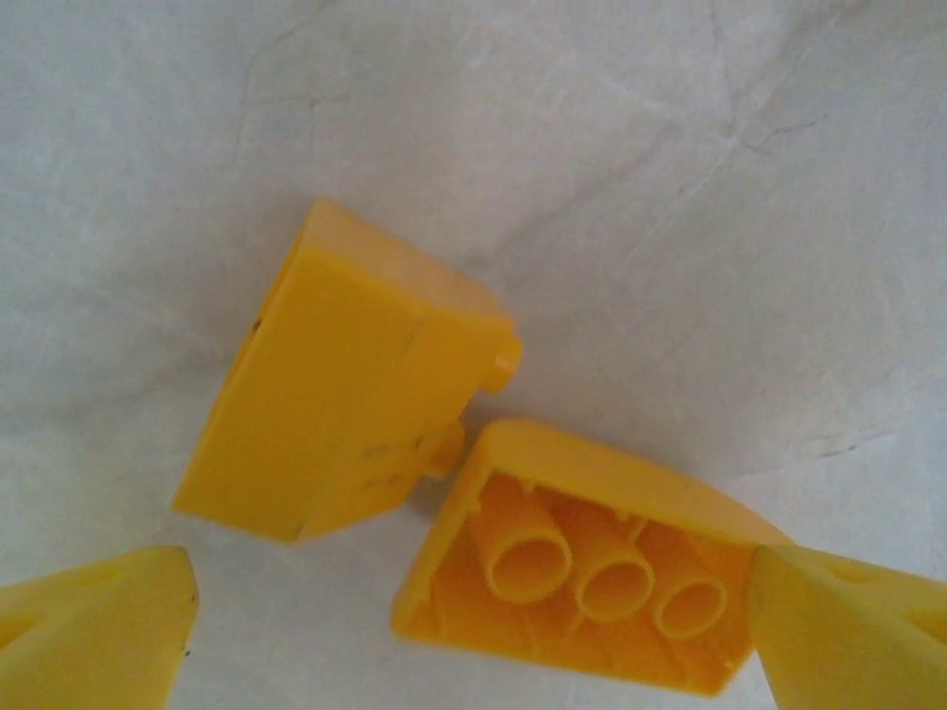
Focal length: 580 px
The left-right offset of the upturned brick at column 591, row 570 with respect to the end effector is 18 millimeters right.
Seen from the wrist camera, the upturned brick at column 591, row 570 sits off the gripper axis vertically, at 5 millimeters up.
